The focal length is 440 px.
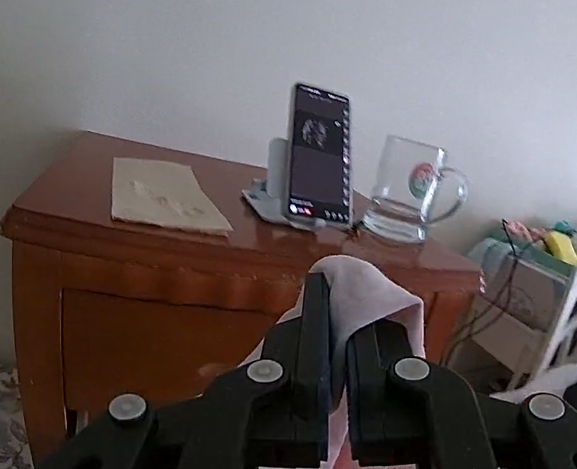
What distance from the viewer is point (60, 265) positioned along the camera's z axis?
329 millimetres

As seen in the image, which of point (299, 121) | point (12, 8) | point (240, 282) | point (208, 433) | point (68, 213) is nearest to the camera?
point (208, 433)

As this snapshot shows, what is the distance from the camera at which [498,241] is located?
2.893 ft

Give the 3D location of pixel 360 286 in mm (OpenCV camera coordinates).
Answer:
(18, 13, 108)

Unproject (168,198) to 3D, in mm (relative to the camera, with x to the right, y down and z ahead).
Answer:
(-117, -32, 414)

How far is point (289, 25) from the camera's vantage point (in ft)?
2.180

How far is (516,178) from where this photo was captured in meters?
0.927

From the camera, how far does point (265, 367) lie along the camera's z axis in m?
0.083

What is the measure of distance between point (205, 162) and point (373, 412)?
2.018 ft

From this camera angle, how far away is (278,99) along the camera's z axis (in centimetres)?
70.7

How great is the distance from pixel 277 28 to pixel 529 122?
2.075 ft

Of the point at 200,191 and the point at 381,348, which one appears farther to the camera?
the point at 200,191

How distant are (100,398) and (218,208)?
0.771ft

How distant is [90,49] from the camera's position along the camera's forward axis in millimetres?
586

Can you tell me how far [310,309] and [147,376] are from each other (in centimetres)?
35.4

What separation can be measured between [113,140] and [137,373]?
0.378m

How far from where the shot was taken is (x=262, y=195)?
507mm

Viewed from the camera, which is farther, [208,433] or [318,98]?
[318,98]

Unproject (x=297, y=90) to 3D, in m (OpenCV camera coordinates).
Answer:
(0.009, -0.160, 0.469)

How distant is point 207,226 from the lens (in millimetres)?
368

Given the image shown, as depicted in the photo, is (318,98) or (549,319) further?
(549,319)

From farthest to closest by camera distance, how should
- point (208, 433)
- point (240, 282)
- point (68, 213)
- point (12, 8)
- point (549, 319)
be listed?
point (549, 319) > point (12, 8) > point (240, 282) > point (68, 213) > point (208, 433)

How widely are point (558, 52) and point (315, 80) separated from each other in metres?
0.649
